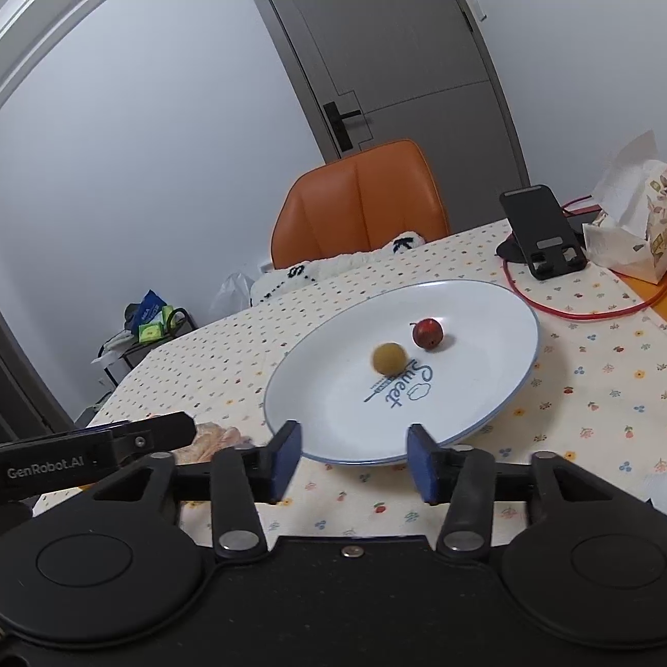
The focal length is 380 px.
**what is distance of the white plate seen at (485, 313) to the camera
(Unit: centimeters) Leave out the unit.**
29.2

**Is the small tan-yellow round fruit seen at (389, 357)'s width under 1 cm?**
no

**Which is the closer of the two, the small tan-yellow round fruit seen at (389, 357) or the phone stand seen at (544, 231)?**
small tan-yellow round fruit

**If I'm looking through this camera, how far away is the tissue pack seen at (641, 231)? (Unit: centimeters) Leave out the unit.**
25.1

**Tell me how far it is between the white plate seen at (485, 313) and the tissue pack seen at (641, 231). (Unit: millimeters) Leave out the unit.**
164

